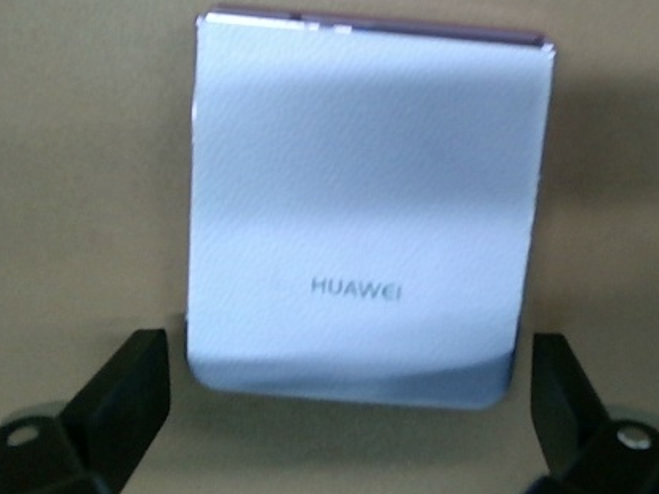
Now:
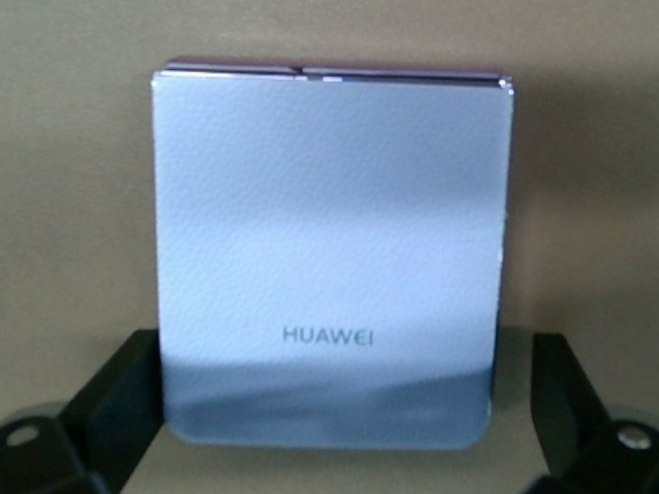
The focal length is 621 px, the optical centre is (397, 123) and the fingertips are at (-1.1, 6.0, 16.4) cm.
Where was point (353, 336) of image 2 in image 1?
[381, 290]
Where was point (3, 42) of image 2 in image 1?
out of view
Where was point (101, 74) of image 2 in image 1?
[139, 27]
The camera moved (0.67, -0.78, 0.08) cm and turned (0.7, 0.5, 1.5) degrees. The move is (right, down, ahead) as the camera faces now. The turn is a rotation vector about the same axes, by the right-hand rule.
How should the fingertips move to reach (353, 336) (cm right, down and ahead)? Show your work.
In image 1: (381, 290)
Lens distortion: small
Corrected for the turn = (381, 290) rotated by (-0.7, -0.5, -1.5) degrees = (380, 299)
Disparity in y = 299 - 336 = -37 px
Pixels from centre = 299 - 123 = 176 px
Depth = (focal length × move down - pixels from centre × move ahead) / disparity = (621 × (-0.78) - 176 × 0.08) / (-37) = (-484.38 - 14.08) / (-37) = -498.46 / (-37) = 13.5 cm
Right of the camera = (x - centre x) × depth / focal length = (353 - 397) × 13.5 / 621 = -1.0 cm
Down from the camera = (y - centre y) × depth / focal length = (336 - 123) × 13.5 / 621 = 4.6 cm
From the fingertips = (right, down, depth) - fingertips = (-1.0, 4.6, 13.5) - (-1.1, 6.0, 16.4) = (0.1, -1.4, -2.9) cm
Is that point where the fingertips would close? maybe
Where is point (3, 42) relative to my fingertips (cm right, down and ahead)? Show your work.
In image 1: out of view, so can't triangulate
Estimated depth ≈ 14.4 cm
Right of the camera = (x - centre x) × depth / focal length = (3 - 397) × 14.4 / 621 = -9.1 cm
Down from the camera = (y - centre y) × depth / focal length = (42 - 123) × 14.4 / 621 = -1.9 cm
From the fingertips = (right, down, depth) - fingertips = (-9.1, -1.9, 14.4) - (-1.1, 6.0, 16.4) = (-8.0, -7.9, -2.0) cm
Is that point where the fingertips would close? no
